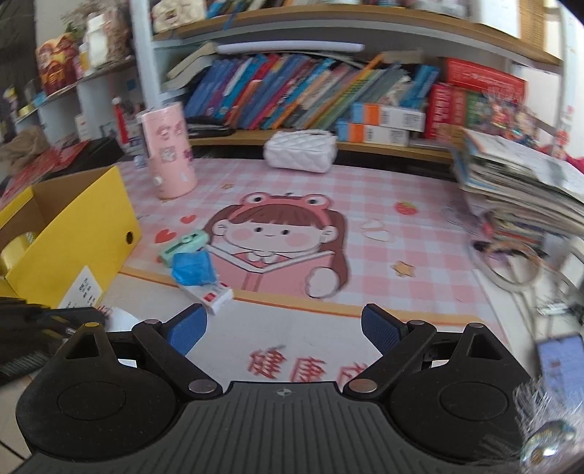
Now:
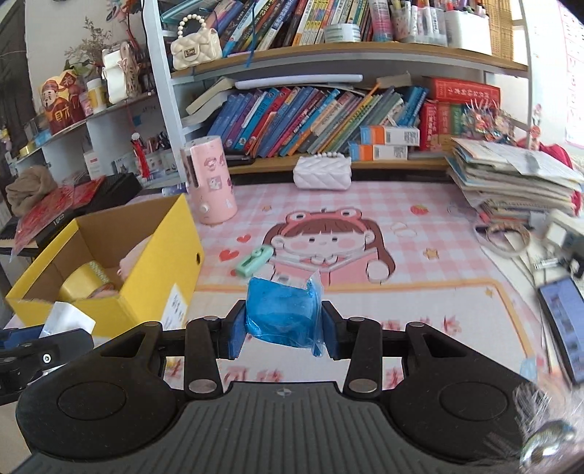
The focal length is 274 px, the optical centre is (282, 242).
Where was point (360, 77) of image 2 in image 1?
[360, 47]
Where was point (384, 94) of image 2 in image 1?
[387, 69]
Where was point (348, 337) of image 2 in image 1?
on the gripper
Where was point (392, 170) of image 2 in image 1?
[386, 157]
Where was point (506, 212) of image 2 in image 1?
[514, 228]
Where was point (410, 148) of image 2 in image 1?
[412, 134]
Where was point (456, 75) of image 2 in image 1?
[476, 60]
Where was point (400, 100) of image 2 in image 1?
[405, 78]
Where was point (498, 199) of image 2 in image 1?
[506, 210]
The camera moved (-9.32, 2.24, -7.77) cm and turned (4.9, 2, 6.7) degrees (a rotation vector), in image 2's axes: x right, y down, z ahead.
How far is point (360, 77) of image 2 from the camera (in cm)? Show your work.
Match in image 1: (360, 47)
Lens distortion: too large to triangulate
Estimated depth ~ 55.7 cm
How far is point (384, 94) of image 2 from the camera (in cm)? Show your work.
Match in image 1: (387, 69)
Lens distortion: too large to triangulate
Estimated depth ~ 57.4 cm
